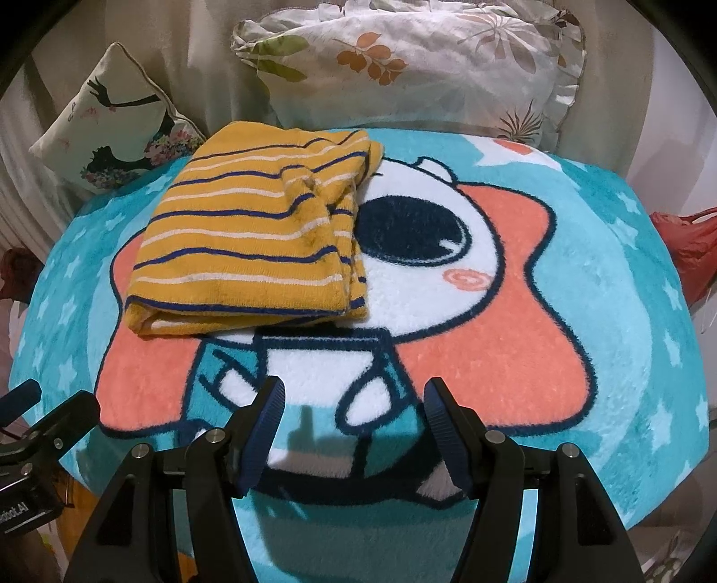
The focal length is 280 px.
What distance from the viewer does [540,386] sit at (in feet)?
0.477

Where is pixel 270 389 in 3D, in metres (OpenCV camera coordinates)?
(-0.032, 0.033, 0.099)

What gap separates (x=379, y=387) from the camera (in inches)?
6.20

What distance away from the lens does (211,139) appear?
250mm

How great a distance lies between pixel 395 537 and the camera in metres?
0.110

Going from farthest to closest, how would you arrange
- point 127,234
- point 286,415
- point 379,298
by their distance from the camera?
1. point 127,234
2. point 379,298
3. point 286,415

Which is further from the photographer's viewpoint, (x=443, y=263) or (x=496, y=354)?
(x=443, y=263)

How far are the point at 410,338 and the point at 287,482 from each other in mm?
117

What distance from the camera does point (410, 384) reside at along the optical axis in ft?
0.514

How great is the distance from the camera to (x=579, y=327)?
0.161 meters

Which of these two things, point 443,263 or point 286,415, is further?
point 443,263

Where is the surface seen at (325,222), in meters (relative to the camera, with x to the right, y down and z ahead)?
(-0.018, -0.050, 0.165)

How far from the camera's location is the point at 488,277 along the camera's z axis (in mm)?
190

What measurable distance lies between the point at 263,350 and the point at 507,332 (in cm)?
16.6

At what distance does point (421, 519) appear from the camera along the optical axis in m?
0.115

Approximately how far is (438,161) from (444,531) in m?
0.335

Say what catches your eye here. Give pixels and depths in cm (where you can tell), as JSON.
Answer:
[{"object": "rug", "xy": [583, 314], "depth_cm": 16.5}, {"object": "red bag", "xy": [690, 242]}]

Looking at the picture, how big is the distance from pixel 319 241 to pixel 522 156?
30.8 cm
